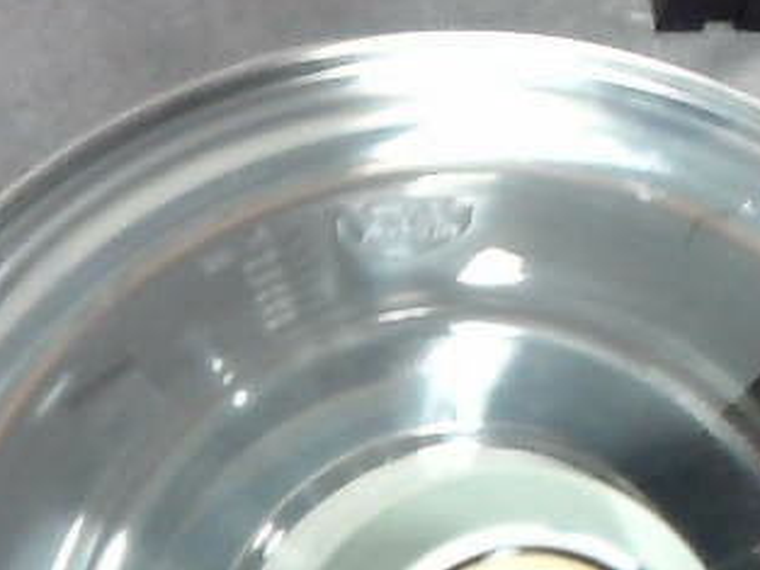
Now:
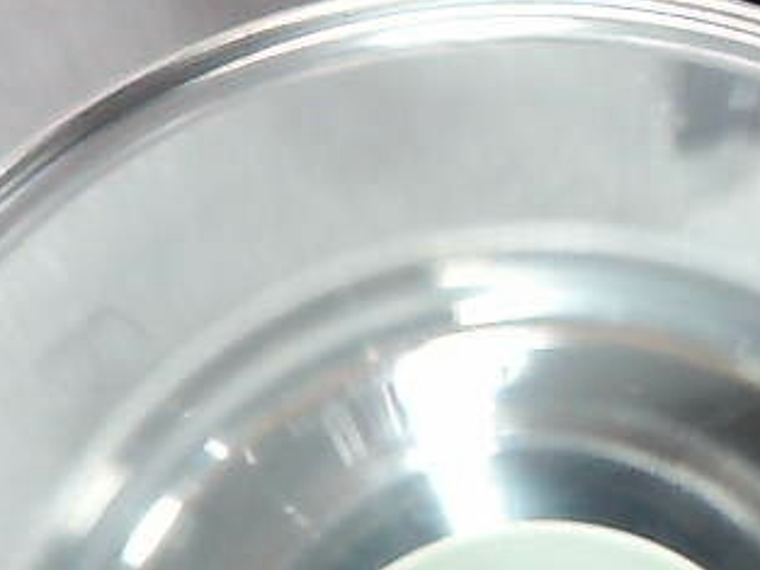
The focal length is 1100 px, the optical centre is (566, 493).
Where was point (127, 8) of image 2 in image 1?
out of view
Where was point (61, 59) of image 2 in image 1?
out of view
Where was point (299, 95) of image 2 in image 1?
out of view
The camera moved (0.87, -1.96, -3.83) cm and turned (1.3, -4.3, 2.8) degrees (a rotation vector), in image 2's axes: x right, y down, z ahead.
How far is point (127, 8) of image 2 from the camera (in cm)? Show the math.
Same point in image 1: out of view, so can't triangulate
Depth by eye ≈ 40.8 cm
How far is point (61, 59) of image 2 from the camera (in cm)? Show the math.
Same point in image 1: out of view, so can't triangulate
Depth by eye ≈ 40.3 cm
